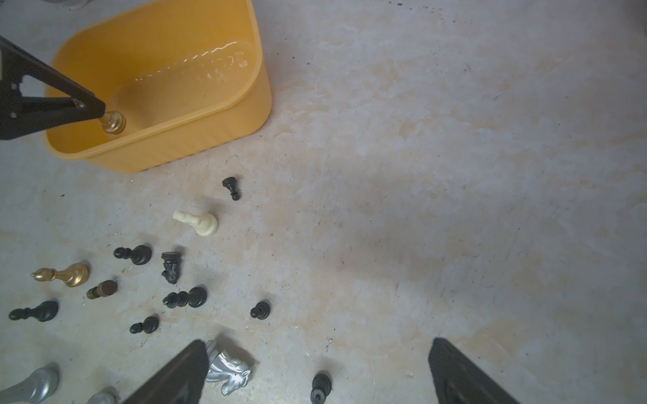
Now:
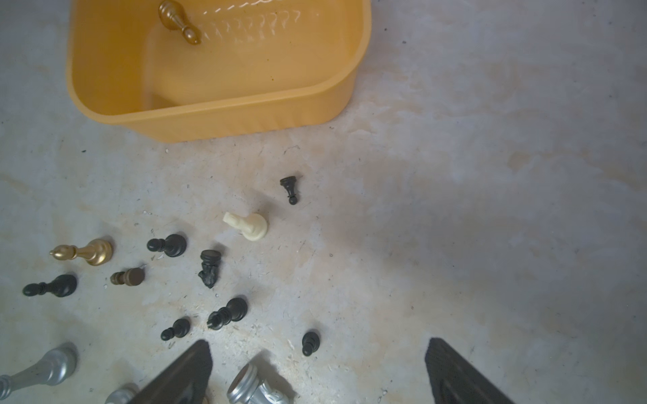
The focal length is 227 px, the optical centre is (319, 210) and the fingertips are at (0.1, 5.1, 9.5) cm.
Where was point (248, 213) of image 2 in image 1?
[200, 214]
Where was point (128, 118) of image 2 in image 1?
[89, 152]
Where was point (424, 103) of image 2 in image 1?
[329, 103]
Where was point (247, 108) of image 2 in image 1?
[181, 127]
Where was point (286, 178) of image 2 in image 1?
[226, 179]
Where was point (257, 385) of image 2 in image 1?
[216, 355]
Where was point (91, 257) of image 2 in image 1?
[68, 279]
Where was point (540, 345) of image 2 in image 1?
[450, 269]
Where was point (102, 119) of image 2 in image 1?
[68, 157]
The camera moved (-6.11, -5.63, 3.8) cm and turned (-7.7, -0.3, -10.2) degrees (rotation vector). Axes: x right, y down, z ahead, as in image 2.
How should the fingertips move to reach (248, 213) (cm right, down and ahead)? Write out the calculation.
In image 1: (200, 214)
Lens distortion: small
Without the rotation = (200, 214) rotated by (7.7, 0.3, 10.2) degrees = (204, 162)
Parallax in y = 162 - 213 = -51 px
Pixels from centre = 162 - 210 = -48 px
Depth = (focal length · move down - pixels from centre · move ahead) / parallax = (227 · (-5.63) - (-48) · 3.8) / (-51) = (-1278.01 - (-182.4)) / (-51) = -1095.61 / (-51) = 21.5 cm
Right of the camera = (x - centre x) · depth / focal length = (248 - 319) · 21.5 / 227 = -6.7 cm
Down from the camera = (y - centre y) · depth / focal length = (213 - 210) · 21.5 / 227 = 0.3 cm
Offset = (right, down, depth) - fingertips = (-6.7, 0.3, 21.5) - (0.1, 5.1, 9.5) = (-6.8, -4.8, 12.0) cm
Between the fingers? no
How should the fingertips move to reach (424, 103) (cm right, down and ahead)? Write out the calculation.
In image 1: (329, 103)
Lens distortion: small
Without the rotation = (329, 103) rotated by (7.7, 0.3, 10.2) degrees = (354, 67)
Parallax in x = 354 - 424 = -70 px
Pixels from centre = 354 - 319 = 35 px
Depth = (focal length · move right - pixels from centre · move ahead) / parallax = (227 · (-6.11) - 35 · 3.8) / (-70) = (-1386.97 - 133) / (-70) = -1519.97 / (-70) = 21.7 cm
Right of the camera ≈ 10.0 cm
Down from the camera ≈ -9.6 cm
Offset = (right, down, depth) - fingertips = (10.0, -9.6, 21.7) - (0.1, 5.1, 9.5) = (9.9, -14.7, 12.2) cm
Between the fingers? no
